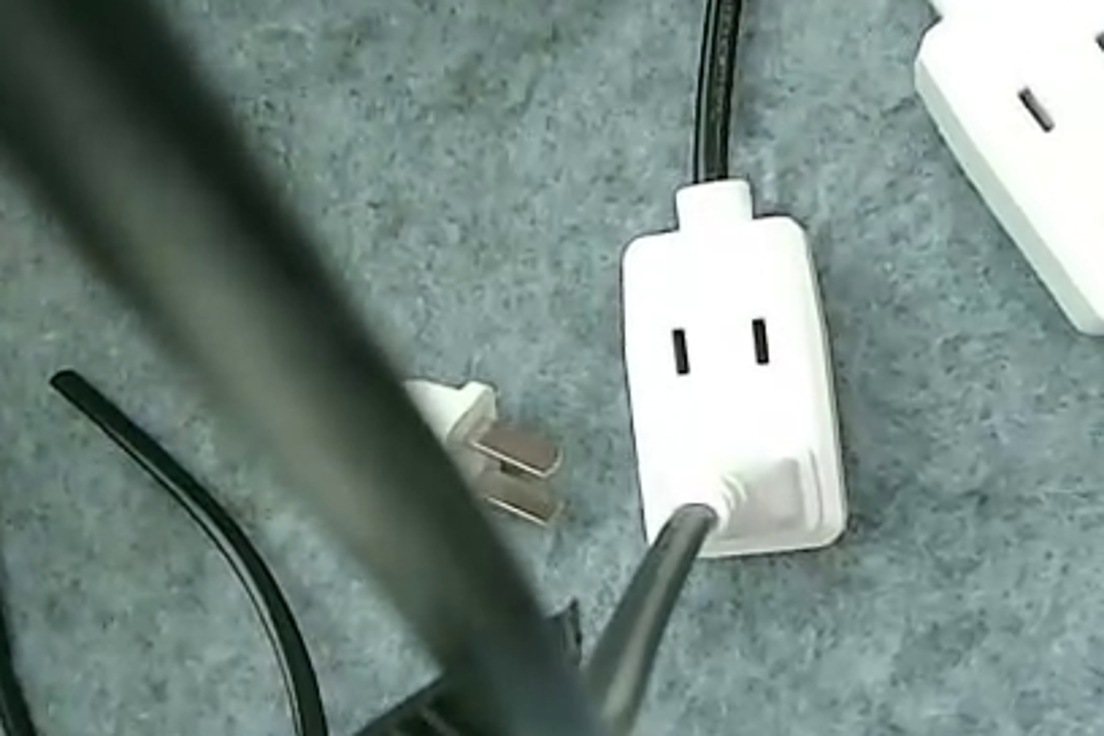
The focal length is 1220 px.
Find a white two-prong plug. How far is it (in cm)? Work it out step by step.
Pixel: (504, 461)
Opposite edges: (417, 379), (559, 508)
Size in the image = sqrt((559 - 417)**2 + (508 - 379)**2) = 192 px
Physical size ~ 3.2 cm
Distance = focal length * physical size / size in the image = 1220 * 3.2 / 192 = 20.3 cm
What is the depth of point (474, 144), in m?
0.207
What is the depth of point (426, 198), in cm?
21.1
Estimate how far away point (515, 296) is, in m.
0.207
